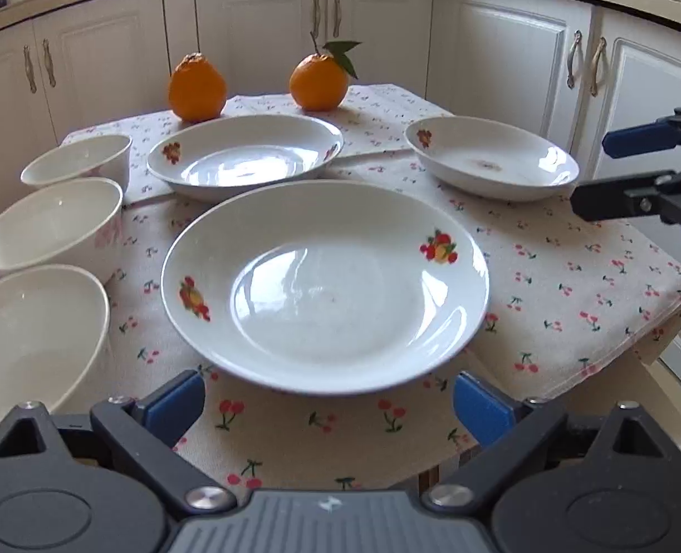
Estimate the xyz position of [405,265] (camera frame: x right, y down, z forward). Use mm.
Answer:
(42, -7, 268)

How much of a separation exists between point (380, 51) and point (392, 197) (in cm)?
113.8

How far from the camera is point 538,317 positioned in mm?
241

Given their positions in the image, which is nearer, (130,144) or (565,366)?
(565,366)

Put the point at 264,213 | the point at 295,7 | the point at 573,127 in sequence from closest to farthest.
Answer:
the point at 264,213 < the point at 573,127 < the point at 295,7

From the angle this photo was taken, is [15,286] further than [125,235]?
No

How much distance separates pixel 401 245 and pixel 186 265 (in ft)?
0.459

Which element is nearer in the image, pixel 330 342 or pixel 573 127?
pixel 330 342

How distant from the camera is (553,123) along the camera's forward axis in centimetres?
89.3

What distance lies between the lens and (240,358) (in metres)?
0.191

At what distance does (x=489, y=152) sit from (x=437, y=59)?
1.007m

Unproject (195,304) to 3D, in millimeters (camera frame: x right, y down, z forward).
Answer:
(-79, 15, 216)

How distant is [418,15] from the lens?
1.157 metres

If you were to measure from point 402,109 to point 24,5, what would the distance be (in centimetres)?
101.1

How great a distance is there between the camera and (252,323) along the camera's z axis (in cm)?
22.4

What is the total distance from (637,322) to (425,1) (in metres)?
1.299

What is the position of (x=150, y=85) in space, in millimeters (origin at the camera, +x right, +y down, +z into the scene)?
(-532, -539, 994)

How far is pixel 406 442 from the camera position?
6.94 inches

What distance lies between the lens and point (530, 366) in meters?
0.207

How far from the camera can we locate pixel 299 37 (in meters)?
1.083

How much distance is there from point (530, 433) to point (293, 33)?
1.254m

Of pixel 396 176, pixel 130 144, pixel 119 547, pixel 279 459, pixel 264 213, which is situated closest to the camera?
pixel 119 547

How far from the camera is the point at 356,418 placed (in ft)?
0.606
